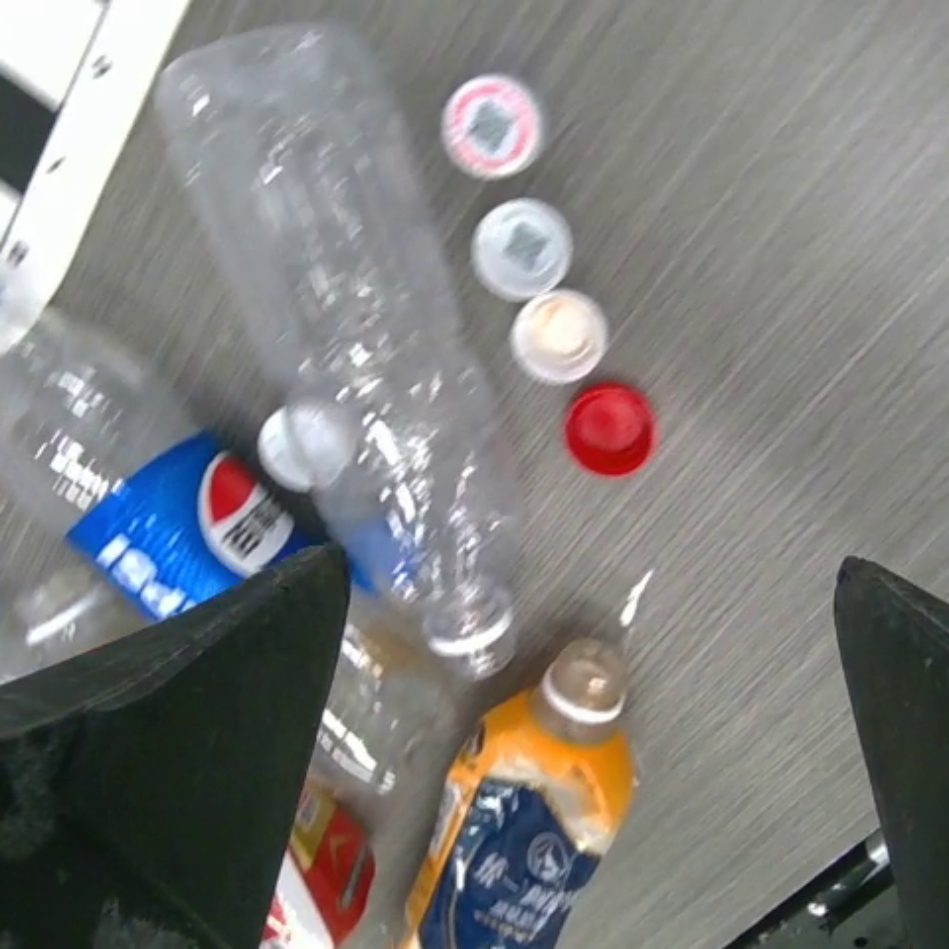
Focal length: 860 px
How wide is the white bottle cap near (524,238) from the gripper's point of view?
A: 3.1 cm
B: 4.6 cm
A
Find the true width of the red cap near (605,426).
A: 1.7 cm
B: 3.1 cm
B
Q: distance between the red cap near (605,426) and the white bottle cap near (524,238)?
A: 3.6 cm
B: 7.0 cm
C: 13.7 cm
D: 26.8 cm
B
